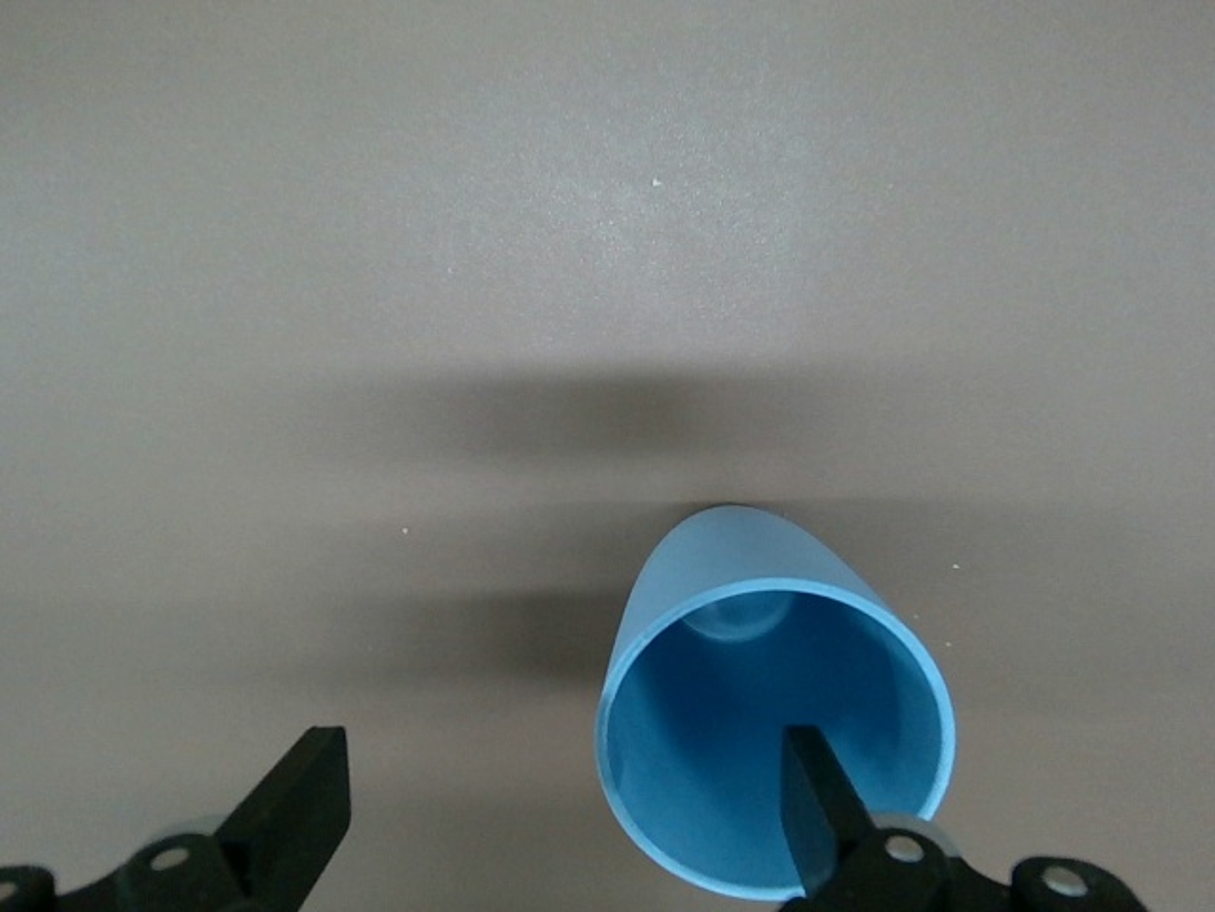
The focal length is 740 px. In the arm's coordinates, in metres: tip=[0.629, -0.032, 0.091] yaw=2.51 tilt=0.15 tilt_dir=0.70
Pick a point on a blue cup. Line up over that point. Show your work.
Blue cup: at (752, 635)
Going straight down, the gripper lands at: (594, 566)
Error right in the picture: about 0.058 m
Error up in the picture: about -0.028 m
Picture right, in the arm's axes = (cos(yaw), sin(yaw)) = (cos(2.51), sin(2.51)) = (-0.807, 0.590)
Picture up, in the arm's axes = (-sin(yaw), cos(yaw)) = (-0.590, -0.807)
Move = error right * picture right + error up * picture up = 0.058 * (-0.807, 0.590) + (-0.028) * (-0.590, -0.807) = (-0.030, 0.057) m
Goal = tip + move = (0.629, -0.032) + (-0.030, 0.057) = (0.599, 0.025) m
Length of the move = sqrt((-0.030)^2 + 0.057^2) = 0.064 m
Lined up before moving (within 0.02 m)? 0.064 >= 0.02, so no
